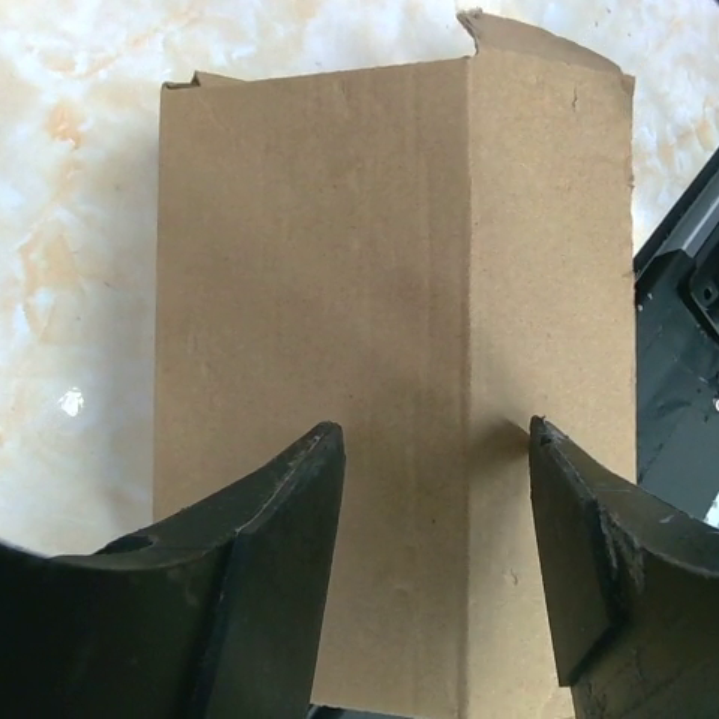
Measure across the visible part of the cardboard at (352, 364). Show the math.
True span: about 13.9 cm
Edges: (157, 362), (632, 367)
Span in pixels = sqrt((632 - 157)^2 + (367 - 362)^2) = 475 px
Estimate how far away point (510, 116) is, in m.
0.155
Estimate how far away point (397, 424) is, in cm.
15.3
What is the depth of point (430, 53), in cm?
26.7
